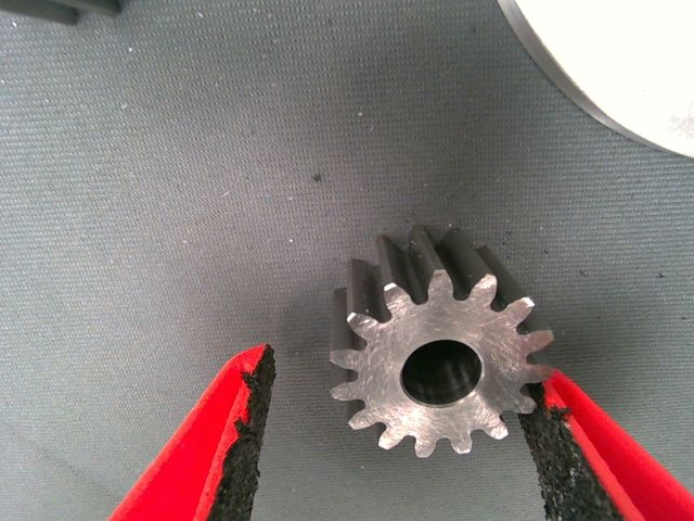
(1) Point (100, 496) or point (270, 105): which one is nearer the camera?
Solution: Point (270, 105)
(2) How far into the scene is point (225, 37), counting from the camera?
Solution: 0.075 meters
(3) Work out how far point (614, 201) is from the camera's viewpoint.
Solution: 0.090 meters
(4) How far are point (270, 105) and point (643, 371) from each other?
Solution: 0.112 meters
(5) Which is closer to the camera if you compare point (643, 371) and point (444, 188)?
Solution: Point (444, 188)
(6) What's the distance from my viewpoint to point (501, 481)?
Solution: 0.124 meters
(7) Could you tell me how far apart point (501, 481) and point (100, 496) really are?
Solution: 0.117 meters
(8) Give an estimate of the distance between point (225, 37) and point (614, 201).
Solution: 0.085 meters
